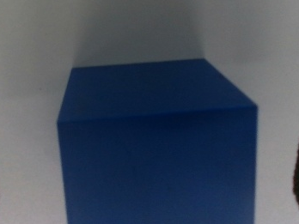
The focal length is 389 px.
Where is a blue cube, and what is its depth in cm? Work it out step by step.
Location: (155, 142)
Opposite edges: (59, 142), (255, 142)
Apparent size = 255 − 59 = 196 px
True size ≈ 5.4 cm
Depth = focal length × true size / apparent size = 389 × 5.4 / 196 = 10.7 cm
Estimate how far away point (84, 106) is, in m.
0.116
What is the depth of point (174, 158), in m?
0.112
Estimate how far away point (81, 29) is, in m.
0.147
